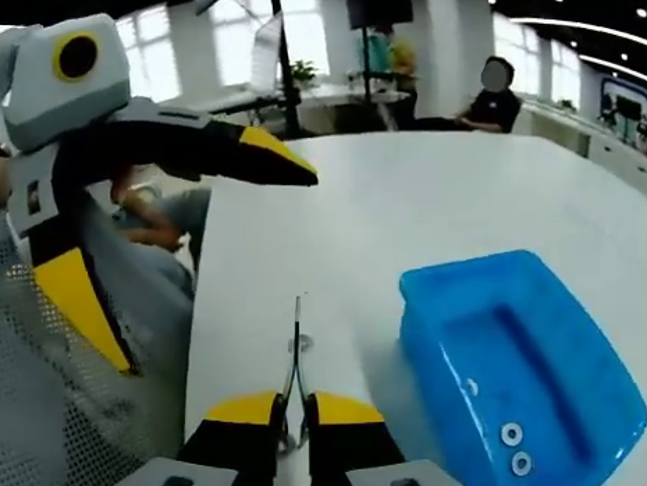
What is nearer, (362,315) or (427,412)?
(427,412)

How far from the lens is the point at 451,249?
28.9cm

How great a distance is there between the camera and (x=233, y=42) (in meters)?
3.30

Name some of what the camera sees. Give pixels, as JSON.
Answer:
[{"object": "tweezers", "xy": [297, 359]}, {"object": "container", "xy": [537, 365]}]

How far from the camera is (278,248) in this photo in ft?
0.99

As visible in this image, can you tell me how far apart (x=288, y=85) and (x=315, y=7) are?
3.77 meters

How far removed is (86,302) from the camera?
2.76 inches

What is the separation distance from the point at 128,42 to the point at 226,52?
5.069ft

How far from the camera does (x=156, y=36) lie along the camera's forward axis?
115.84 inches

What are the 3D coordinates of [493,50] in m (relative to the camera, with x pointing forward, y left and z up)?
(2.906, -2.414, 2.618)

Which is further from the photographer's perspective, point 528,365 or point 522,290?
point 522,290

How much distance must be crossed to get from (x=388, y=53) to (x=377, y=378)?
192.1cm

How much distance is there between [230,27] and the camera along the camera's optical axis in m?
3.17

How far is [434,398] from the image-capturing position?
0.14 meters

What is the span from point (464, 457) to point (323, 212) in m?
0.31

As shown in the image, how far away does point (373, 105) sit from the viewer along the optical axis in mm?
2214

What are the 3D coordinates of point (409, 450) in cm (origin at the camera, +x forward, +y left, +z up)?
(13.0, -5.2, -11.4)

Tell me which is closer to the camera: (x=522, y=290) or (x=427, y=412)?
(x=427, y=412)
